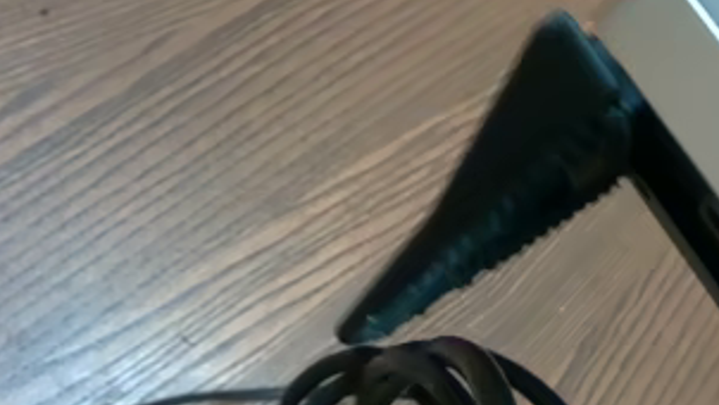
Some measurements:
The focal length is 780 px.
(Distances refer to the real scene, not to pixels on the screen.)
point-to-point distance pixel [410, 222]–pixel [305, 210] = 6 centimetres
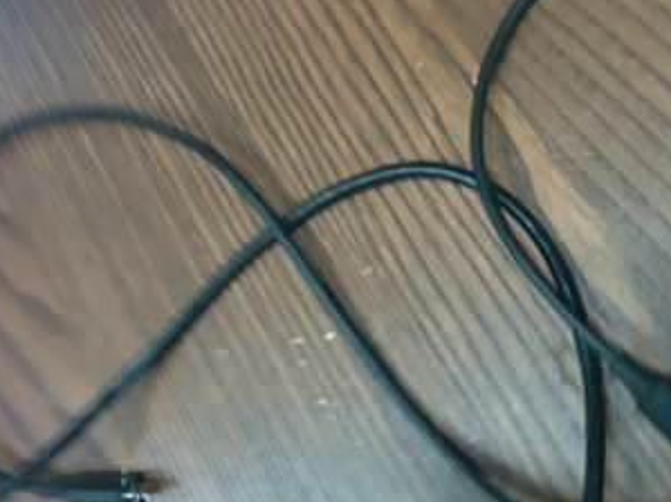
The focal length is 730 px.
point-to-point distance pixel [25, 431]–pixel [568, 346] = 19 centimetres
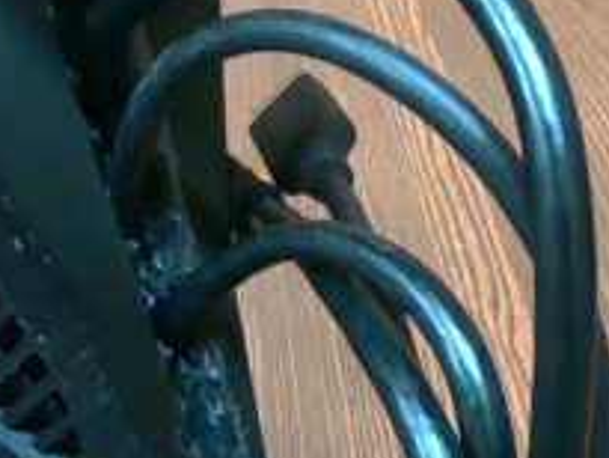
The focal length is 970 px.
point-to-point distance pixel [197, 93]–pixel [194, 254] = 2 centimetres
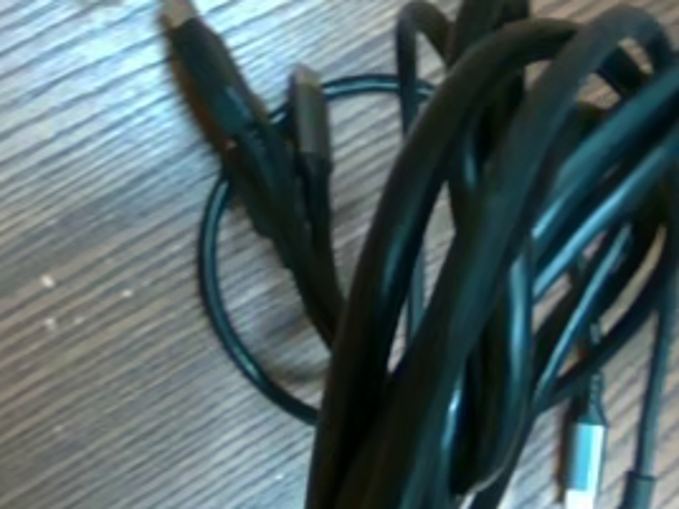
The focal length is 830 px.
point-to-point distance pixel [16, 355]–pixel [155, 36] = 9 centimetres
